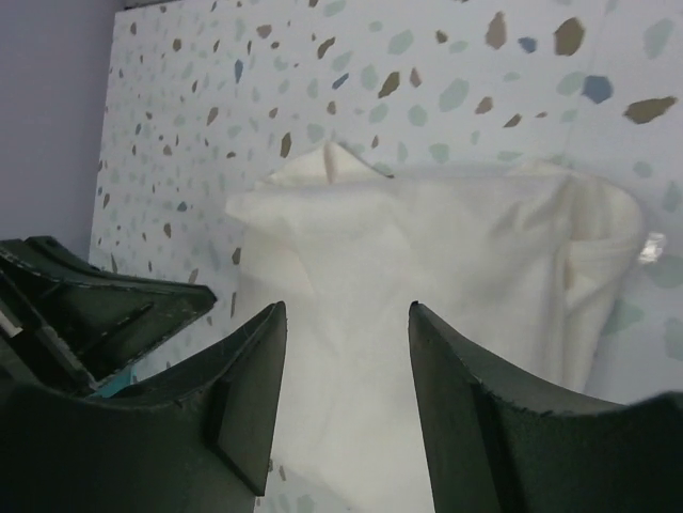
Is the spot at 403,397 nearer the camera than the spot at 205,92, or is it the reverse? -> the spot at 403,397
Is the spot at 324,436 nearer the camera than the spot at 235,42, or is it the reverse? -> the spot at 324,436
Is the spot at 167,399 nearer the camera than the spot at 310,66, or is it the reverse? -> the spot at 167,399
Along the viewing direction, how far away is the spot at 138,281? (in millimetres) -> about 256 millimetres
